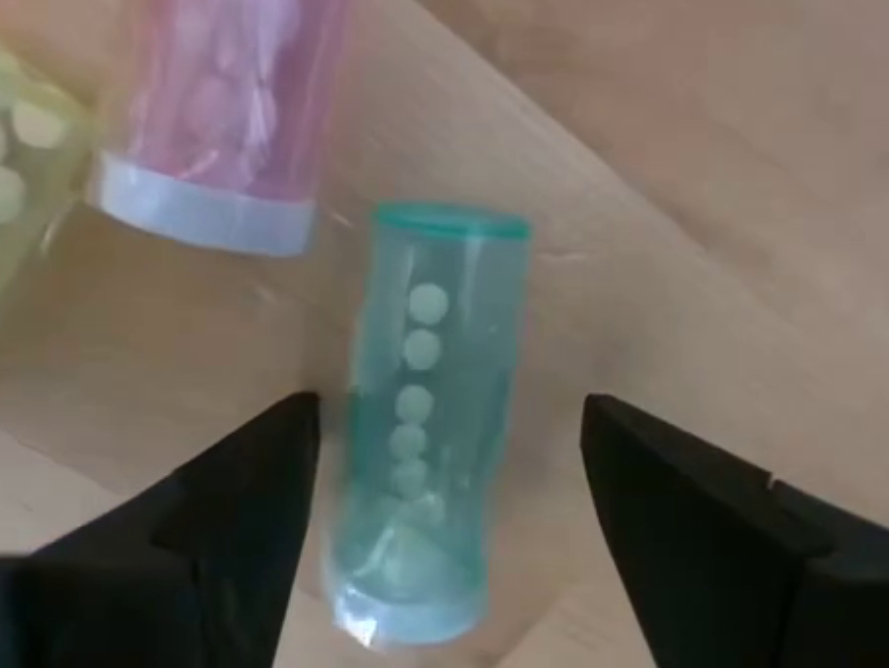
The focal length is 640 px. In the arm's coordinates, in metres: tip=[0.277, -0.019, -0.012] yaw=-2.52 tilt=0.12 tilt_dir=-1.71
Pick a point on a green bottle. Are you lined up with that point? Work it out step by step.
Green bottle: pixel (428, 417)
Where the gripper would land: (457, 425)
Error right in the picture ≈ -0.005 m
Error up in the picture ≈ 0.003 m
Picture right, in the arm's axes = (cos(yaw), sin(yaw)) = (cos(-2.52), sin(-2.52)) = (-0.813, -0.582)
Picture up, in the arm's axes = (-sin(yaw), cos(yaw)) = (0.582, -0.813)
Move = error right · picture right + error up · picture up = -0.005 · (-0.813, -0.582) + 0.003 · (0.582, -0.813) = (0.006, 0.000) m
Target = tip + move = (0.277, -0.019) + (0.006, 0.000) = (0.283, -0.019) m
Length of the move = √(0.006² + 0.000²) = 0.006 m
Lined up (within 0.02 m)? 0.006 < 0.02, so yes
